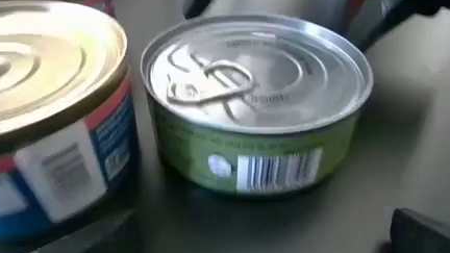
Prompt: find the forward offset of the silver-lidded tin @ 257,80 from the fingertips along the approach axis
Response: 24 millimeters

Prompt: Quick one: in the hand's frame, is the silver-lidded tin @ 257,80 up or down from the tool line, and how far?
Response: Up: 42 millimeters

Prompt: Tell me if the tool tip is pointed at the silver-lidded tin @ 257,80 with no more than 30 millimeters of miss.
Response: Nope

